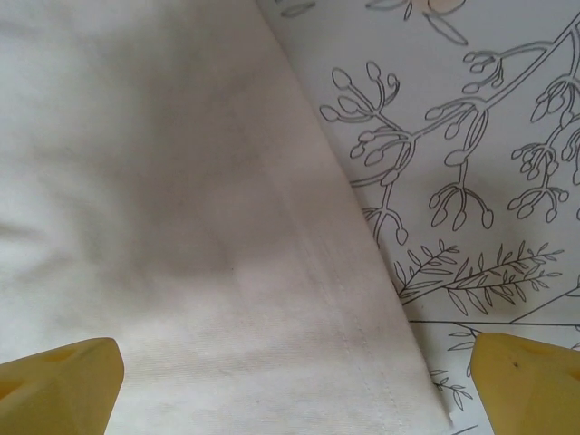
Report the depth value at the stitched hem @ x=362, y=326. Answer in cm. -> 10.9
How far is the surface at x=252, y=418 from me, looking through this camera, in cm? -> 12.3
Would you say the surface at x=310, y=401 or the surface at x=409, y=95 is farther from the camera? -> surface at x=310, y=401
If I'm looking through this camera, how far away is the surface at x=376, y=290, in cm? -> 10.6
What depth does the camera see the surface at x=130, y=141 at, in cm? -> 10.8
